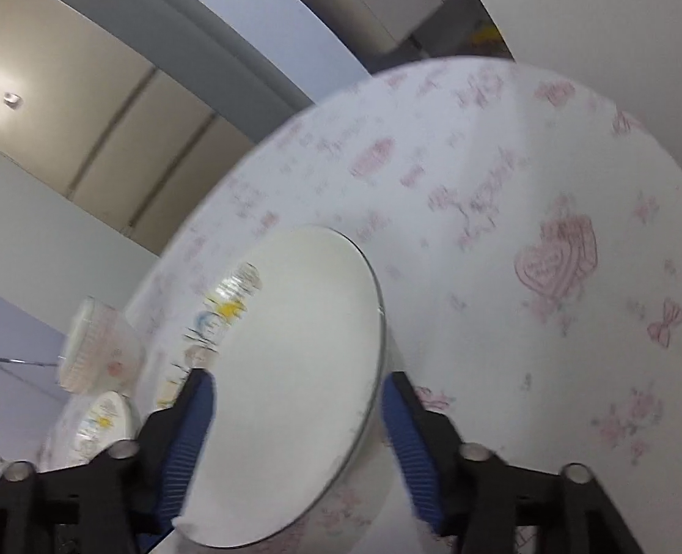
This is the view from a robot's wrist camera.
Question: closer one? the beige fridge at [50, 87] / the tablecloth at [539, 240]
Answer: the tablecloth

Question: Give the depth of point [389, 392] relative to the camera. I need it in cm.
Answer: roughly 11.1 cm

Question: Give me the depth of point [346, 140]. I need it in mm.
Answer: roughly 347 mm

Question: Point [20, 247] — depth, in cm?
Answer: roughly 134.0 cm

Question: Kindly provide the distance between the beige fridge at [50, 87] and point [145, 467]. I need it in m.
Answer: roughly 1.246 m

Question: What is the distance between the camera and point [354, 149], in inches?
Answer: roughly 12.8 in

